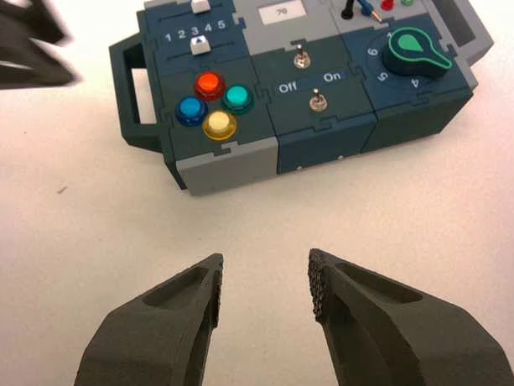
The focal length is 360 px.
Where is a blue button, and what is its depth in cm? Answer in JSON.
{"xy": [192, 108], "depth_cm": 34.4}
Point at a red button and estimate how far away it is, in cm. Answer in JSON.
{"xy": [210, 86], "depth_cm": 35.1}
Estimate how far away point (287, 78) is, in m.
0.358
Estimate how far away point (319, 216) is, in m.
0.398
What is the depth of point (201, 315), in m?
0.092
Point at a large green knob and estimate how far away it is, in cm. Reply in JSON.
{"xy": [412, 58], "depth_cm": 33.2}
